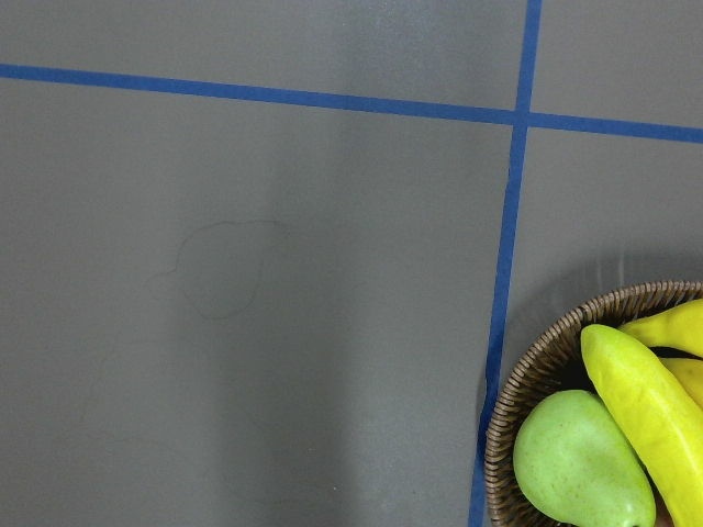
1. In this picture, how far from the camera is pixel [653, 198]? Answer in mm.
~347 millimeters.
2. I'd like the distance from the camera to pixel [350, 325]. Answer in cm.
~35.7 centimeters.
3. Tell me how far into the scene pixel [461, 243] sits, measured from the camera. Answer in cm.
~35.3 centimeters.
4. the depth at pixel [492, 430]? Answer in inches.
~12.3 inches.
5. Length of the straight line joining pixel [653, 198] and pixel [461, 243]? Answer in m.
~0.134 meters.
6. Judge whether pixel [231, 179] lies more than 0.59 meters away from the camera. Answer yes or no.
No.
